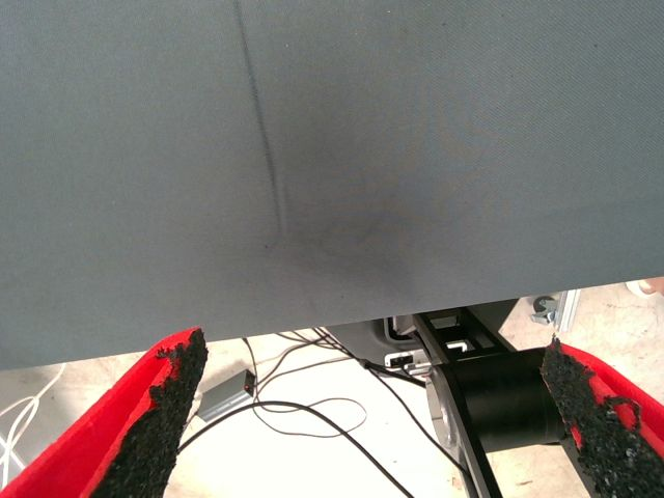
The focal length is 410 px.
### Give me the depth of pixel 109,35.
17.8 cm

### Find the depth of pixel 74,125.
19.4 cm

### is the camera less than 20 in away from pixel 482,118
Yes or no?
Yes

